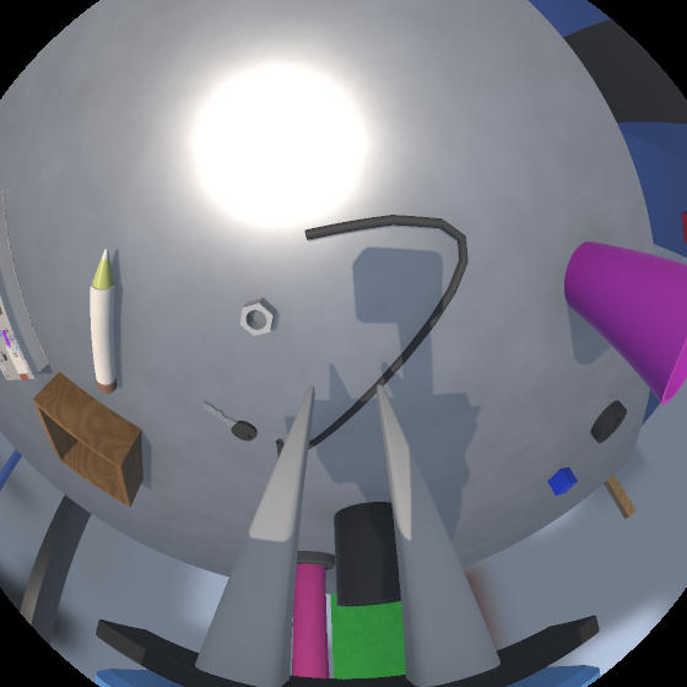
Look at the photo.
What's the z-distance of the mug at pixel (x=366, y=555) from the camera?
[A] 187 mm
[B] 401 mm
[C] 1849 mm
[D] 862 mm
[A]
What is the distance between the camera and the tray at pixel (x=95, y=434)?
[A] 139 mm
[B] 65 mm
[A]
Identify the one closer to the camera: the key at pixel (x=237, y=426) or the nut at pixel (x=254, y=324).
[A] the nut
[B] the key
[A]
Work out how far the mug at pixel (x=366, y=555) is from the key at pixel (x=237, y=426).
[A] 169 mm
[B] 60 mm
[C] 101 mm
[D] 282 mm
[A]
